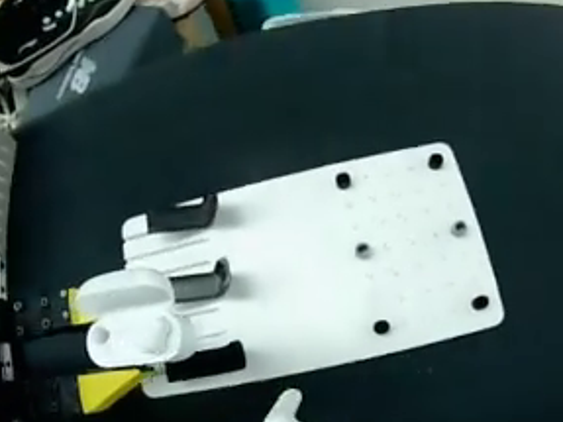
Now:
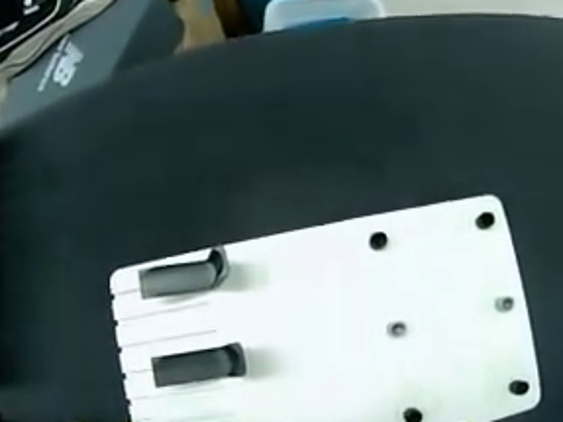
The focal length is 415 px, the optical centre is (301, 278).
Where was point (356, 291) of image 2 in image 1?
[327, 222]
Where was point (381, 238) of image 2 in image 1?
[345, 178]
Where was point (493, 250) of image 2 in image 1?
[445, 185]
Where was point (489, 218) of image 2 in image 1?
[439, 159]
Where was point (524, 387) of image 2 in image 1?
[485, 302]
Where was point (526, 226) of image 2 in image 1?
[479, 167]
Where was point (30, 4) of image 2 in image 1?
[48, 22]
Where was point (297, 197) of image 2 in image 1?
[277, 154]
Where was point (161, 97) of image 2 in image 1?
[166, 86]
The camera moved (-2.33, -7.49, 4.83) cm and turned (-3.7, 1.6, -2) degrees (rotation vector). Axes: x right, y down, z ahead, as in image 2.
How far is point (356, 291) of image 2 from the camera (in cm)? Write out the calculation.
Match in image 1: (327, 222)
Lens distortion: small
With the camera's turn undone = (327, 222) rotated by (3.7, -1.6, 2) degrees = (318, 195)
Disparity in y = 195 − 291 = -96 px
Pixels from centre = 195 − 278 = -83 px
Depth = (focal length × move down − pixels from centre × move ahead) / disparity = (415 × (-7.49) − (-83) × 4.83) / (-96) = (-3108.35 − (-400.89)) / (-96) = -2707.46 / (-96) = 28.2 cm
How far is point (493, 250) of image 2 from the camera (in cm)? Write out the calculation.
Match in image 1: (445, 185)
Lens distortion: too large to triangulate
Estimated depth ≈ 27.4 cm
